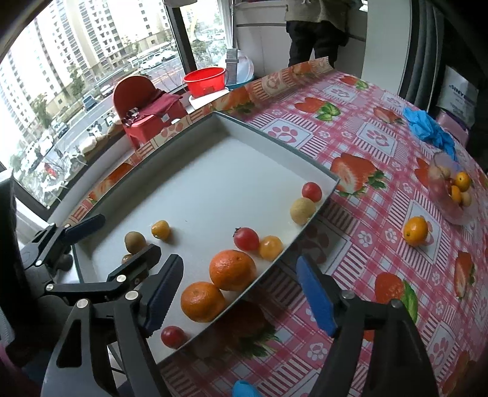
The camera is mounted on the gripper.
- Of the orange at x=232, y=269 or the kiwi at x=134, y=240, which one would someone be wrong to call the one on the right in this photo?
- The kiwi.
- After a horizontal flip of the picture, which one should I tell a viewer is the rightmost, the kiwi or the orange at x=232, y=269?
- The kiwi.
